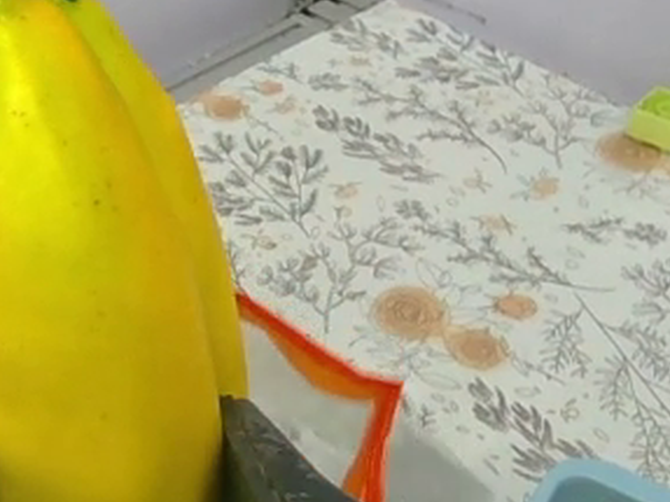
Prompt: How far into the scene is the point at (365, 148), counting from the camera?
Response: 26.5 inches

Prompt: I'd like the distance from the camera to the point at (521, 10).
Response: 30.1 inches

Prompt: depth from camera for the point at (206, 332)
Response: 4.8 inches

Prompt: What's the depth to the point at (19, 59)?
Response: 4.1 inches

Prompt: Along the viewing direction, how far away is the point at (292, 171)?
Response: 25.7 inches

